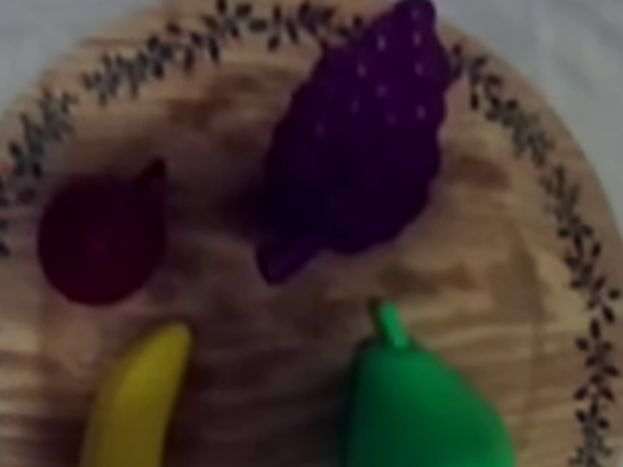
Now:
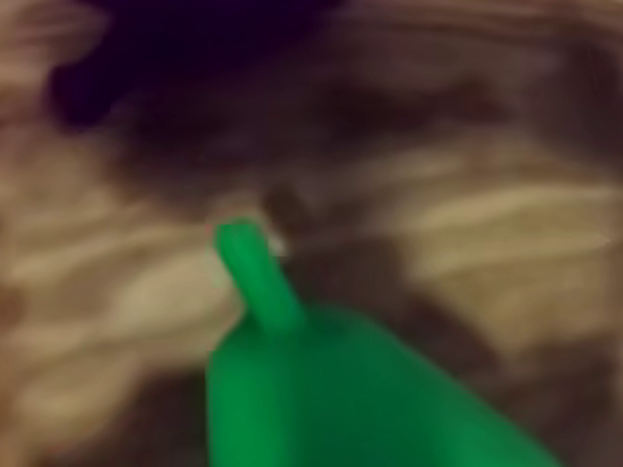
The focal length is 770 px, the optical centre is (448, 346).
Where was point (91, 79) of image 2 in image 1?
[280, 258]
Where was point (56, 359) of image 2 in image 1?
[229, 409]
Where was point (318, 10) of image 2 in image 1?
[396, 233]
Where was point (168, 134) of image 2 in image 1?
[301, 287]
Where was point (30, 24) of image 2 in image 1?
[220, 213]
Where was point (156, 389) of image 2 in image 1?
[287, 428]
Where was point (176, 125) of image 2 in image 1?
[305, 282]
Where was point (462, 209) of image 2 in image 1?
[453, 337]
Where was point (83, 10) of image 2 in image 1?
[253, 209]
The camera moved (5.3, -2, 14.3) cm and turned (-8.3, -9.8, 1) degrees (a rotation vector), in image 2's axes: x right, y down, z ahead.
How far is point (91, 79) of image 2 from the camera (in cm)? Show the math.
Match in image 1: (280, 258)
Lens distortion: too large to triangulate
Estimated depth ≈ 12.8 cm
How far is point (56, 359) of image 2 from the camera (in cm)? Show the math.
Match in image 1: (229, 409)
Lens distortion: too large to triangulate
Estimated depth ≈ 15.5 cm
